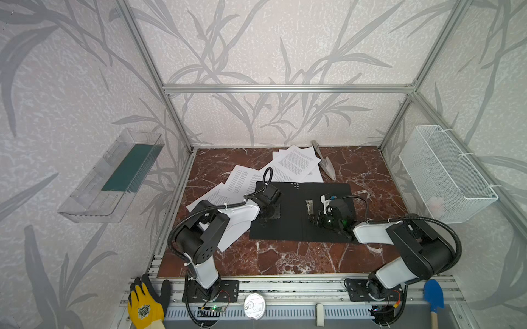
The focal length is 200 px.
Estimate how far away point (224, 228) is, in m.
0.503
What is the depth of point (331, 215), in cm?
82.5
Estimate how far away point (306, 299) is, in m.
0.745
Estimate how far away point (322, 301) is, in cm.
74.4
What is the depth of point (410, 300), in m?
0.740
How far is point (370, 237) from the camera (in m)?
0.616
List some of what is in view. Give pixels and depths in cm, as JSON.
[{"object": "round metal can lid", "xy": [254, 305], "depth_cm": 68.1}, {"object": "metal garden trowel", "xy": [325, 162], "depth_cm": 116.1}, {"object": "blue shovel wooden handle", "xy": [433, 291], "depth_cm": 76.6}]
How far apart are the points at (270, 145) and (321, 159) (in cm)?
32.6
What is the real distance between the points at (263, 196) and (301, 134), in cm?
58.3
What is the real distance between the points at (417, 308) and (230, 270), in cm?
69.4
